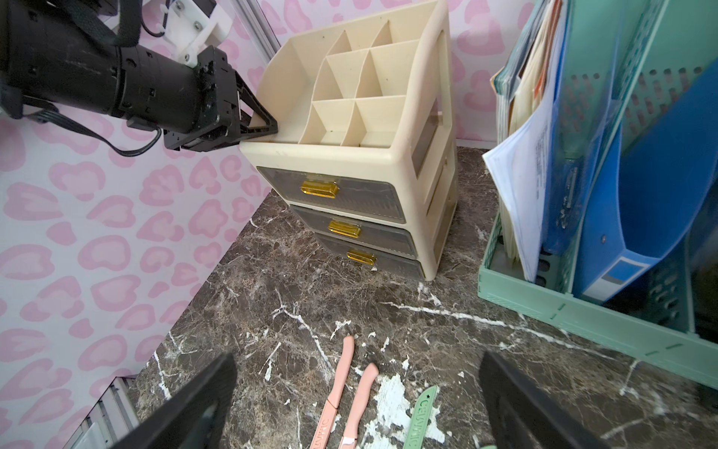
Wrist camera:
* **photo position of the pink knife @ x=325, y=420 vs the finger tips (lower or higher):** Lower.
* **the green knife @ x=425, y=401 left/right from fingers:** Right 8.6 cm.
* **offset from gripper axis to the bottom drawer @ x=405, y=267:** Right 7.1 cm, down 13.2 cm.
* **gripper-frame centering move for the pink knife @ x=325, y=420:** Left 4.4 cm, down 29.0 cm.
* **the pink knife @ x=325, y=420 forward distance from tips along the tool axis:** 13.5 cm.
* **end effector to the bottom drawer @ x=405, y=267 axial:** 24.9 cm.
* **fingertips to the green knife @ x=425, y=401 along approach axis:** 13.1 cm.
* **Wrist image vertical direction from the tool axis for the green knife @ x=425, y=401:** Down.
